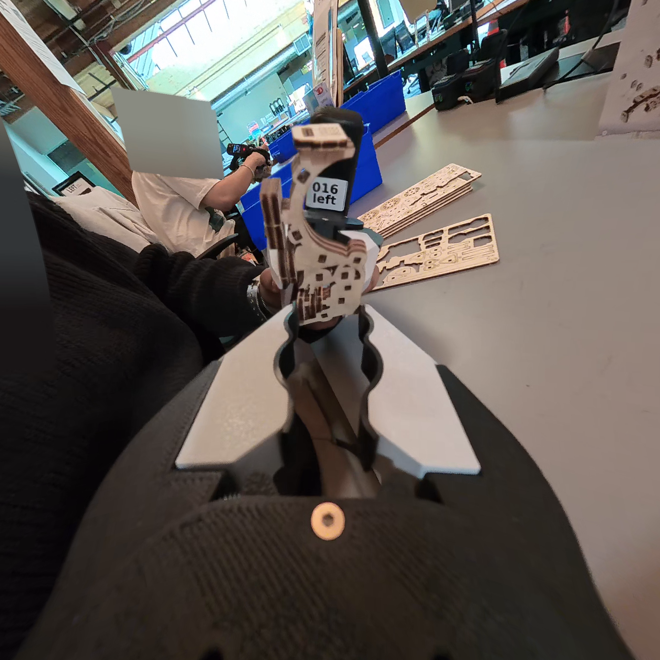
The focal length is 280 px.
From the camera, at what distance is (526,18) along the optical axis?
156.2 cm

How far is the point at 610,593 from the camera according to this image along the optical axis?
0.109 meters

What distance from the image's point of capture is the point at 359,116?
228 millimetres

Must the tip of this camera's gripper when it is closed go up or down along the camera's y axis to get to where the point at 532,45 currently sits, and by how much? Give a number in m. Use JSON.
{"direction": "up", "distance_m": 1.763}

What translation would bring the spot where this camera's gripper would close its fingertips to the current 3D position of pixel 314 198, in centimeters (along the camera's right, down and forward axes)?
(-1.5, -11.5, 11.9)

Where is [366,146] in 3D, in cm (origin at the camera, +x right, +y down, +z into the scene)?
(6.6, -33.4, 50.3)

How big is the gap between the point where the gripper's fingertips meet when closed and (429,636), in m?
0.128

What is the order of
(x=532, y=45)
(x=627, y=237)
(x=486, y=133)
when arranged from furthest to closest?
(x=532, y=45) > (x=486, y=133) > (x=627, y=237)

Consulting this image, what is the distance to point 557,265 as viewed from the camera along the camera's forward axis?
8.83 inches

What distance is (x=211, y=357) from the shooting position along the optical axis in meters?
0.409

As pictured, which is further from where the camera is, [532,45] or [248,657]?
[532,45]

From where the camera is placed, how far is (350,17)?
14.578 feet

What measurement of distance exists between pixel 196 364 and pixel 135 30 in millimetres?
6627

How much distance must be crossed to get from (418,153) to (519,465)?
0.669 meters

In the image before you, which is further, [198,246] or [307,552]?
[198,246]

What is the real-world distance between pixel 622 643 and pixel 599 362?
17.3 centimetres

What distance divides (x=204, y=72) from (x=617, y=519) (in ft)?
22.842

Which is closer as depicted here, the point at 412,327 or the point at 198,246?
the point at 412,327

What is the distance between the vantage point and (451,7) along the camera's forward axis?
269.5 centimetres

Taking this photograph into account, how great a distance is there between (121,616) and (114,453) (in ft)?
0.697

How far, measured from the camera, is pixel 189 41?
4.607 metres

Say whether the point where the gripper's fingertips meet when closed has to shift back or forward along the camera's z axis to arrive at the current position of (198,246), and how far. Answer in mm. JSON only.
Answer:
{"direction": "forward", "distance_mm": 969}

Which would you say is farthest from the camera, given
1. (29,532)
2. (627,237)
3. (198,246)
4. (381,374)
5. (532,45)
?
(532,45)

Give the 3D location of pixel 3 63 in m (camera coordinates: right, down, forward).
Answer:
(-1.428, -1.168, 1.211)

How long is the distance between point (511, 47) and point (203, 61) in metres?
5.292

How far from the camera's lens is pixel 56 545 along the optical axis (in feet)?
0.501

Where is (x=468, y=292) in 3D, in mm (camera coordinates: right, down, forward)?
(126, -34, 252)
